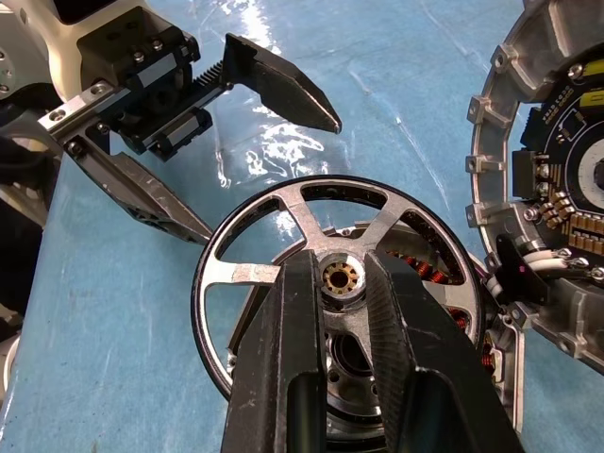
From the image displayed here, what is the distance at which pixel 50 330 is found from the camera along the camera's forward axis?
0.192 metres

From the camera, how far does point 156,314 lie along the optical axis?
181mm

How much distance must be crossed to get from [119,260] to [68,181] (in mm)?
101

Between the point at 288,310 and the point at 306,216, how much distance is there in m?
0.047

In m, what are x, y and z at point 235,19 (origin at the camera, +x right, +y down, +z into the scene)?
(-0.058, -0.192, 0.342)

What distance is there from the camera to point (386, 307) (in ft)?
0.251

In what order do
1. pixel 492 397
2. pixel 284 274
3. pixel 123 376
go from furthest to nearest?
pixel 123 376, pixel 284 274, pixel 492 397

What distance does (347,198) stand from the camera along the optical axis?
121 mm

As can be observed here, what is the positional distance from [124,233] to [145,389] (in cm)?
9.5

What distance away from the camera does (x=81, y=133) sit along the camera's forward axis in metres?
0.148

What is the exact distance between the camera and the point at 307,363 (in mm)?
59

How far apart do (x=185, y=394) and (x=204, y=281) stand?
80 millimetres

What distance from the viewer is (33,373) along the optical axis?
180mm

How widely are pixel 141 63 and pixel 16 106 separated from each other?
140mm

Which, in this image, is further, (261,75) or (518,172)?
(261,75)

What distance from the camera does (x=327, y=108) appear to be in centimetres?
16.5

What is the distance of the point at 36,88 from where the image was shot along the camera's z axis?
0.220 metres

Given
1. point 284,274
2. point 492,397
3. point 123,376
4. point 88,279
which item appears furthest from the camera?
point 88,279

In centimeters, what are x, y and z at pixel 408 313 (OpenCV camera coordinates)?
(2.1, 1.7, 6.9)

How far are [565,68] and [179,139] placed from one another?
15.9 cm

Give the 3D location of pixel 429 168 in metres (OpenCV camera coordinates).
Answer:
(0.068, -0.030, 0.192)

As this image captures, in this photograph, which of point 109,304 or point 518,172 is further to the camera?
point 109,304

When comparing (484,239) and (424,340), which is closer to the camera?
(424,340)
